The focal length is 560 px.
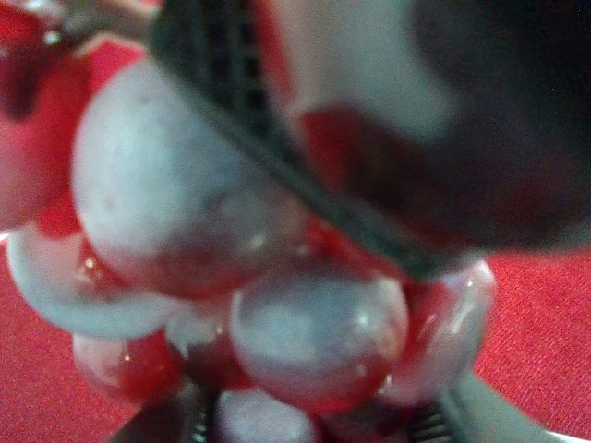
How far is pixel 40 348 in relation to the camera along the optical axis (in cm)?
35.7

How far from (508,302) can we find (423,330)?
0.348 metres

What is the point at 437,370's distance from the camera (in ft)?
0.284

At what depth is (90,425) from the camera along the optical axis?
1.077ft

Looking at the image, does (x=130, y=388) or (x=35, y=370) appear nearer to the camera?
(x=130, y=388)

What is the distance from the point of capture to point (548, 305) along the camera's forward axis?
404 mm

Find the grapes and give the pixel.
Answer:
(315, 332)

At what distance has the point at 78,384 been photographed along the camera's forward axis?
0.344 meters

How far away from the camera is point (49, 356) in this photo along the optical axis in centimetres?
35.4

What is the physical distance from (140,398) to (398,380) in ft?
0.128

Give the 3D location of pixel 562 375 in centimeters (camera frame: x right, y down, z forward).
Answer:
(17.1, 9.9, 36.9)

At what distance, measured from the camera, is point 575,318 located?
1.307 ft

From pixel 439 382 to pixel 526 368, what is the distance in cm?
31.9

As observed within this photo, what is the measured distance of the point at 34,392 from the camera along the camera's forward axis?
33.9 cm

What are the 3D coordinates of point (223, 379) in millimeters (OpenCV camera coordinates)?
(-11, 24, 87)

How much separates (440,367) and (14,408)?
321 mm

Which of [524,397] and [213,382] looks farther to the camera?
[524,397]

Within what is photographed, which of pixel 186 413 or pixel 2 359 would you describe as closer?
pixel 186 413
